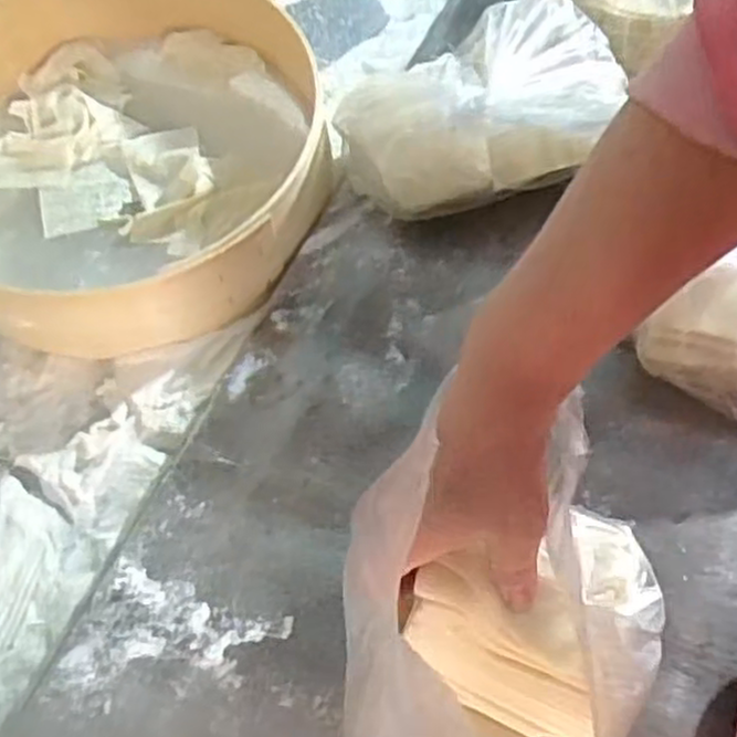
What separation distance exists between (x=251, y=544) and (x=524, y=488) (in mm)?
199

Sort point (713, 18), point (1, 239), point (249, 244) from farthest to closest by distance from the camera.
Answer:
1. point (1, 239)
2. point (249, 244)
3. point (713, 18)

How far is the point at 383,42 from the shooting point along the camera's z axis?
0.749 meters

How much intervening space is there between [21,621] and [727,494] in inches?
16.47

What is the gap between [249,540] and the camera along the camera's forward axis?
0.482 metres

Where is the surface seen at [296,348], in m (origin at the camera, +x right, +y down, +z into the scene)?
(-0.046, -0.012, 0.550)

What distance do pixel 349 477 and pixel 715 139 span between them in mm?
271

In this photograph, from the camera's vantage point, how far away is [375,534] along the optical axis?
1.219 ft

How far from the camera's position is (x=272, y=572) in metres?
0.467

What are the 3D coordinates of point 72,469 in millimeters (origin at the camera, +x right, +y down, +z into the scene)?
(-188, 65, 540)

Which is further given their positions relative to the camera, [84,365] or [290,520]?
[84,365]

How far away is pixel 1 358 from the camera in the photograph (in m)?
0.589

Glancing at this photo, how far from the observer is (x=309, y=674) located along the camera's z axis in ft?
1.431

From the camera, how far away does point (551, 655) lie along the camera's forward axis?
1.228 ft

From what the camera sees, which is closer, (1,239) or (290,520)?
(290,520)

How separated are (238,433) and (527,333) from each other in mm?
236

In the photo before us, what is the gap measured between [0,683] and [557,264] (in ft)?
1.257

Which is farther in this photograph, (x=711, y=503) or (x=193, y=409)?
(x=193, y=409)

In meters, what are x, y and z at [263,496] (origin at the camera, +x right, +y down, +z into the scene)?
(-0.062, 0.077, 0.496)

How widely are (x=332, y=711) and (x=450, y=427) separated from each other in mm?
181

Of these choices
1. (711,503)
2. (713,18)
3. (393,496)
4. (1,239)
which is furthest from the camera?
(1,239)

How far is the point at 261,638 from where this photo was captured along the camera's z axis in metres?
0.448

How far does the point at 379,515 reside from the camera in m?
0.378
